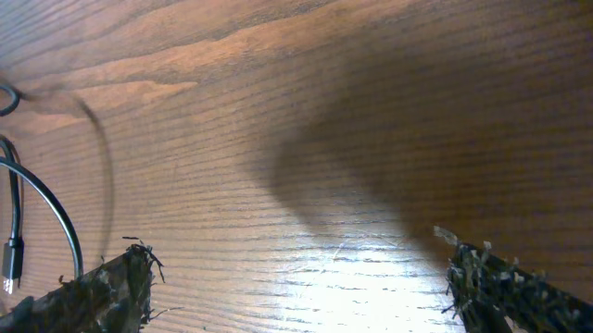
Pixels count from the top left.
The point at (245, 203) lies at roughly 15 cm from the camera.
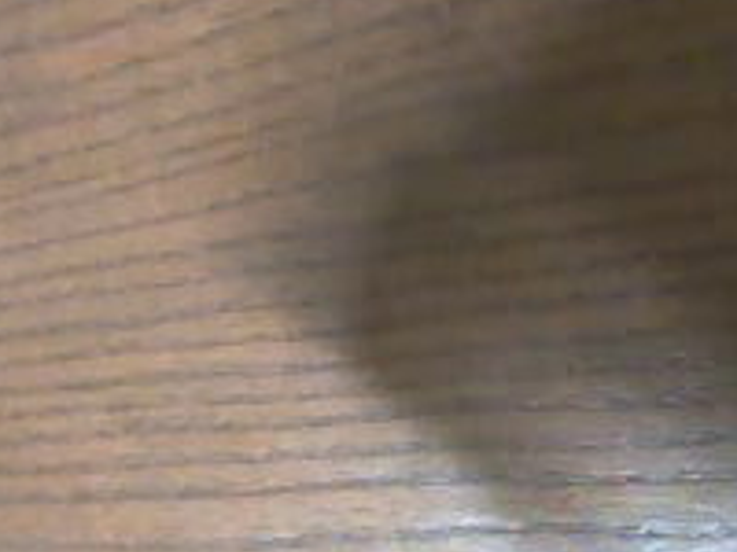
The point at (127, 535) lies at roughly 16 cm from the camera.
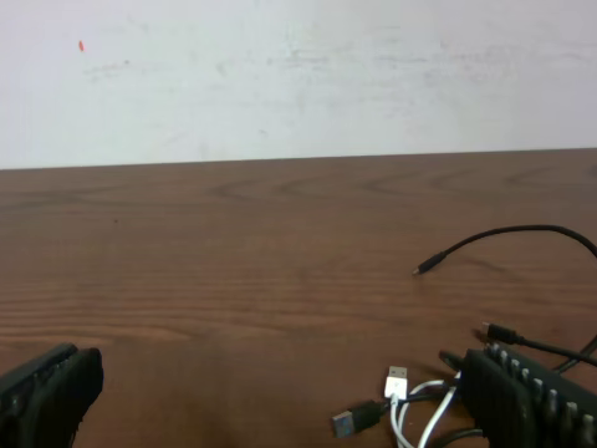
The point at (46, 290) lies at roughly 36 cm from the camera.
